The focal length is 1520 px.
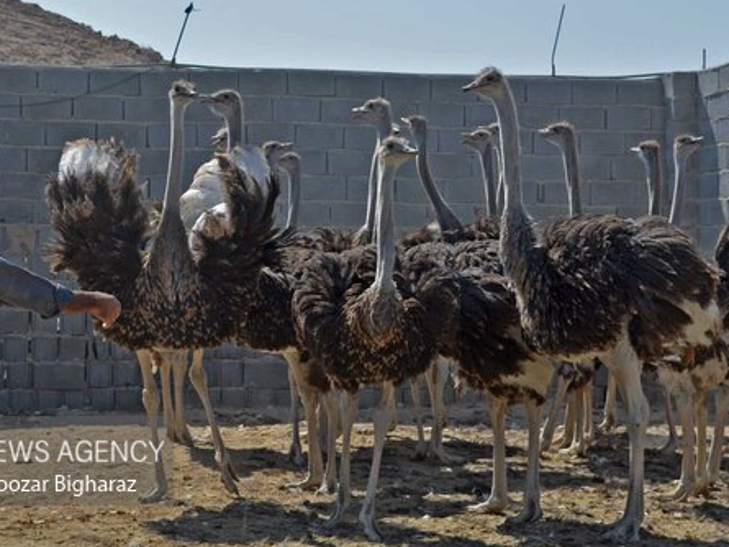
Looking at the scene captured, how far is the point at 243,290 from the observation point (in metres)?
8.72

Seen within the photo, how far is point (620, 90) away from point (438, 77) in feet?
5.00

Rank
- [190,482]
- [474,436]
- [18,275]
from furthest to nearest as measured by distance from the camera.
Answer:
[474,436] > [190,482] > [18,275]

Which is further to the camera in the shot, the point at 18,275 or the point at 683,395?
the point at 683,395

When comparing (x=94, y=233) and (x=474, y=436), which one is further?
(x=474, y=436)

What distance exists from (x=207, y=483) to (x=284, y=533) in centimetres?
147

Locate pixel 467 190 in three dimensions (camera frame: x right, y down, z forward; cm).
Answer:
(84, -67, 1235)

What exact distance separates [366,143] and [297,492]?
156 inches

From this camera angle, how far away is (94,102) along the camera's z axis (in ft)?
38.6

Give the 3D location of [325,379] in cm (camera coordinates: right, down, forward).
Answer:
(-23, 61, 873)

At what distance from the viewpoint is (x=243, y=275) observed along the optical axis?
28.6 ft

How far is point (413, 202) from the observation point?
40.0 feet

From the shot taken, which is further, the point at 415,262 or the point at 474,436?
the point at 474,436

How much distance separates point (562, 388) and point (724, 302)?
1.50 meters

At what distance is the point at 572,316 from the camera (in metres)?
7.50

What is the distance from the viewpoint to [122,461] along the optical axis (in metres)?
9.67

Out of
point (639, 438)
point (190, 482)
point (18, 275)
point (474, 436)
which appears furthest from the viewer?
point (474, 436)

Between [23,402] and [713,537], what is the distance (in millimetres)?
5776

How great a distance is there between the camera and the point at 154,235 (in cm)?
879

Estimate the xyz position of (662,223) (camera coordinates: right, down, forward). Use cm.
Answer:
(155, -26, 795)

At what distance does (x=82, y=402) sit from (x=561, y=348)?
523 cm

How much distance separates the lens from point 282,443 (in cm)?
1067

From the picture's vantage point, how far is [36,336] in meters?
11.6
